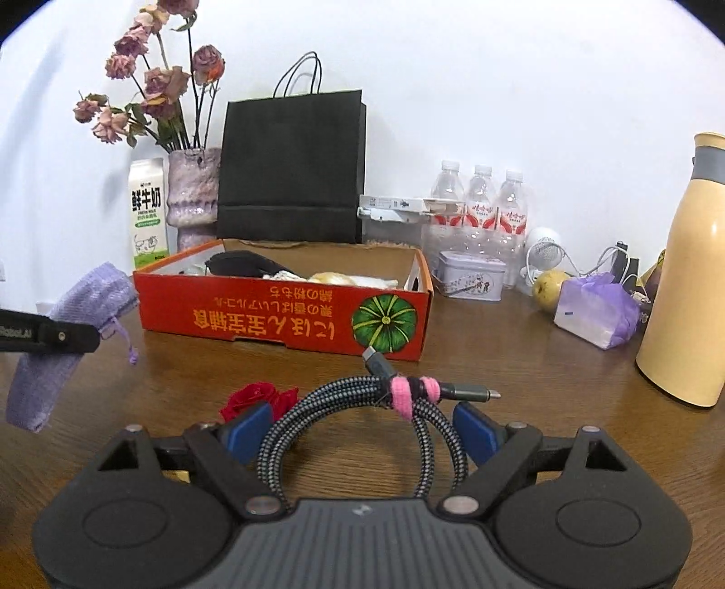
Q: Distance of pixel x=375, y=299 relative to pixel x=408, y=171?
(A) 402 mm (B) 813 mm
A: (A) 402 mm
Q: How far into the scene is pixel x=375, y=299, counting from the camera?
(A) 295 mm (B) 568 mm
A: (A) 295 mm
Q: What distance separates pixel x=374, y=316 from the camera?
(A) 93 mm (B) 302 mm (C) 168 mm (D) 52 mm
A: (B) 302 mm
